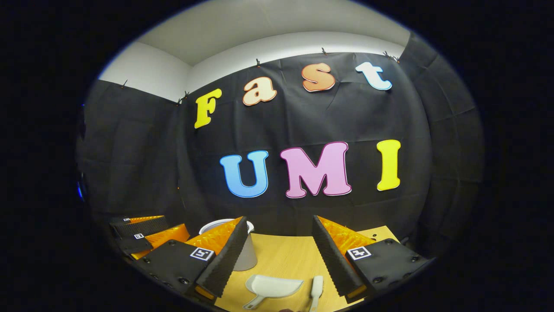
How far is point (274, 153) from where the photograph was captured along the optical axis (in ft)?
1.91

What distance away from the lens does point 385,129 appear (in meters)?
0.41

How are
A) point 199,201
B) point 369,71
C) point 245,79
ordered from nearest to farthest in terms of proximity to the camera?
point 369,71 → point 245,79 → point 199,201

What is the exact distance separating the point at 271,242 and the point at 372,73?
3.515 feet

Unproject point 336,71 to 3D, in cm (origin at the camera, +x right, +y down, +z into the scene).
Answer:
(22.5, -38.7, 39.2)

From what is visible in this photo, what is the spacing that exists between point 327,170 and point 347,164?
0.09m

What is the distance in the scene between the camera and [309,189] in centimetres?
56.7

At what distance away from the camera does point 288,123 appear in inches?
20.54

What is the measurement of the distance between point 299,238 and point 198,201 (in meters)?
0.67

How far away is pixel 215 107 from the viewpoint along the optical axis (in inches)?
24.24

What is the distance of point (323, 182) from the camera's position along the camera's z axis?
1.782 feet

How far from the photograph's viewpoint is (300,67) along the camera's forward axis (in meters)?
0.44

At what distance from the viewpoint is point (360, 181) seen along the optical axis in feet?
1.63

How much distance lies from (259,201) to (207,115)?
0.58 metres

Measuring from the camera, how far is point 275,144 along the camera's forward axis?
0.57m

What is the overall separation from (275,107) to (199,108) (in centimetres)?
45.8

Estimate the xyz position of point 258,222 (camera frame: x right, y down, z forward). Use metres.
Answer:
(-0.108, 0.396, 0.696)

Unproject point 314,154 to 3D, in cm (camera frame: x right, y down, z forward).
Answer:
(14.1, -2.3, 52.5)

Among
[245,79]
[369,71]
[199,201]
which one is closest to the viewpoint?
[369,71]

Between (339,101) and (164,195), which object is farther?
(164,195)

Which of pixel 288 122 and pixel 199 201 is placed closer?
pixel 288 122

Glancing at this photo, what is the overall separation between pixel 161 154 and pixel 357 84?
1.15 meters
